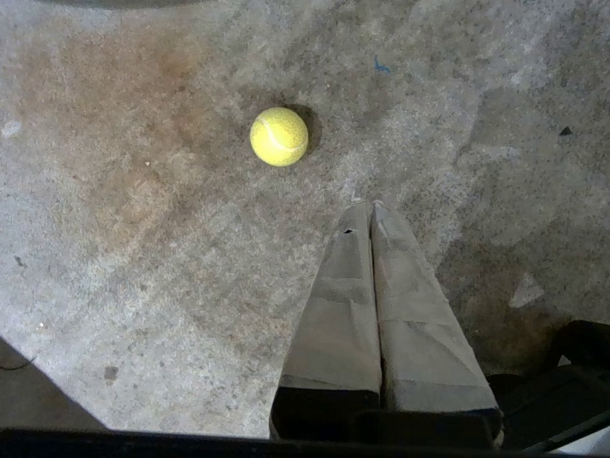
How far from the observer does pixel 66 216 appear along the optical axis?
55.2 cm

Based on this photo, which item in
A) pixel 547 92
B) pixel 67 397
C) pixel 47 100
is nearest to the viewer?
pixel 547 92

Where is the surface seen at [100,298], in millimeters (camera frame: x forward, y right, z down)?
(568, -276, 94)

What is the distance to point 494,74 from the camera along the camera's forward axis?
482 mm

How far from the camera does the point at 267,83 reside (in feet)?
1.654

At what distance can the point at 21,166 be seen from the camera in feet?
1.789

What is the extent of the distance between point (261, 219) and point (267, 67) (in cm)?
18.6

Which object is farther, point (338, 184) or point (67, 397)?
point (67, 397)

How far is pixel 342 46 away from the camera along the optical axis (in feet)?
1.609

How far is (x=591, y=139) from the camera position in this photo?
485mm

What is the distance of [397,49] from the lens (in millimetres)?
486

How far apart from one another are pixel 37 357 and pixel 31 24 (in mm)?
435

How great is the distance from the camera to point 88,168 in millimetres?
539

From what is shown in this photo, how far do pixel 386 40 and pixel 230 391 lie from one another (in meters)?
0.504

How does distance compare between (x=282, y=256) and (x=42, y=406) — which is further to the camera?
(x=42, y=406)

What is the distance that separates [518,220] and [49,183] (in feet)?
1.985

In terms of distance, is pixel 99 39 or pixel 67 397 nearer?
pixel 99 39

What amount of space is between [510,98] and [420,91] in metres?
0.110

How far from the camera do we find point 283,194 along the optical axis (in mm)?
526

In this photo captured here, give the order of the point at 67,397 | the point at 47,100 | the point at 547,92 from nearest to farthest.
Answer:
the point at 547,92 → the point at 47,100 → the point at 67,397

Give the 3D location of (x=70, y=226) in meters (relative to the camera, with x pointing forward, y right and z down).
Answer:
(0.554, -0.307, -0.003)

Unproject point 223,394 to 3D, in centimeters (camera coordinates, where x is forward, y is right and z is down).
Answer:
(58.1, -11.4, 23.3)

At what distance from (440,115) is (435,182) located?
8.1cm
